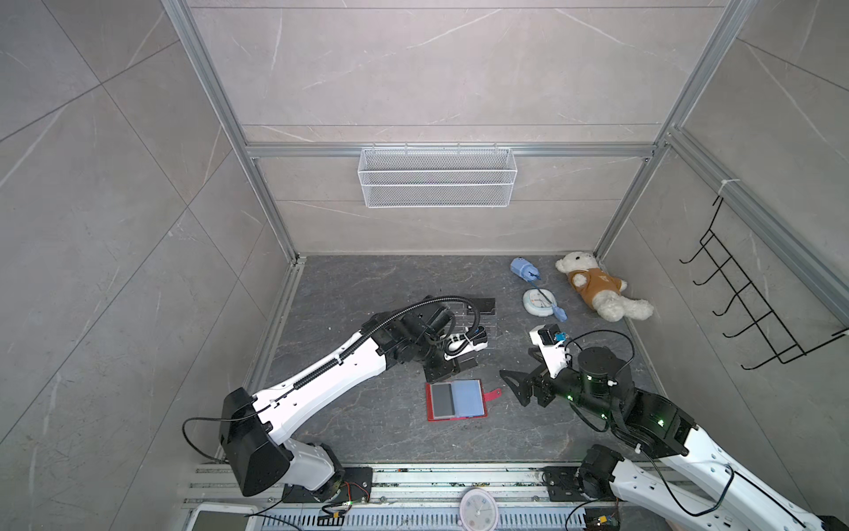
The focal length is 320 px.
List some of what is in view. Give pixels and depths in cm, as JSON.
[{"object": "blue plastic bottle", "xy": [522, 267], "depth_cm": 111.5}]
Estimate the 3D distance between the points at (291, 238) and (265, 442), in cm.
97.2
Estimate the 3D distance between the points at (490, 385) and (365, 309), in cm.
46.3
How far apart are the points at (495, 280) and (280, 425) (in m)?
0.878
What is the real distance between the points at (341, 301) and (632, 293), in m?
0.993
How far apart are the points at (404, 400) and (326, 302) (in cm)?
43.5
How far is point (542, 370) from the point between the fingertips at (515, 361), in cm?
9.5
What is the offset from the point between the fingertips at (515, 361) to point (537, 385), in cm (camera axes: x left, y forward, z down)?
-1.5, -10.1, 1.9
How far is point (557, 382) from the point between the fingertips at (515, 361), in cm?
11.5
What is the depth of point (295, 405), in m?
0.425
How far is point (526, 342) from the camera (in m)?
1.001
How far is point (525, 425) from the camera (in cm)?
84.0
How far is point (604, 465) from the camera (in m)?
0.653
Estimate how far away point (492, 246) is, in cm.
124.9
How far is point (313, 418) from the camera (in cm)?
85.0
